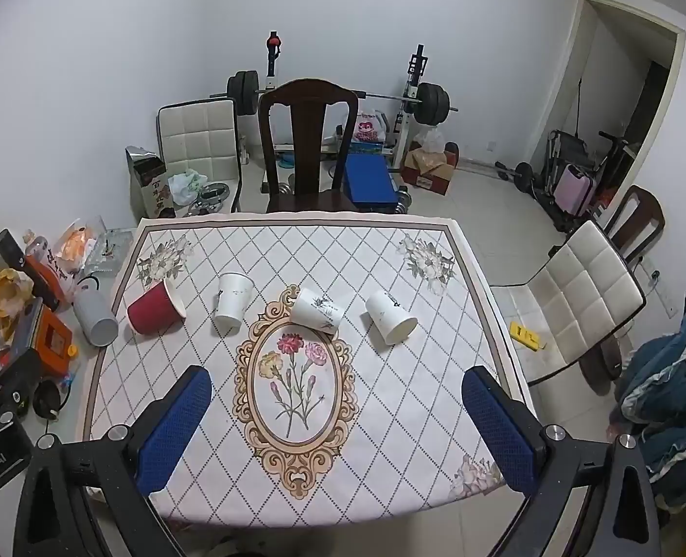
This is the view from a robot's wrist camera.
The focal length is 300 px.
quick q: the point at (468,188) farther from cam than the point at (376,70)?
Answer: Yes
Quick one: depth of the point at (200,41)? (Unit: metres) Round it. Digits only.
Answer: 1.3
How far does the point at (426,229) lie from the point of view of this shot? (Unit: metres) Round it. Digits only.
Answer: 0.8
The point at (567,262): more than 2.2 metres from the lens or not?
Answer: No
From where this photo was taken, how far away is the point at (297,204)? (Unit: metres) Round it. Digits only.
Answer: 1.4
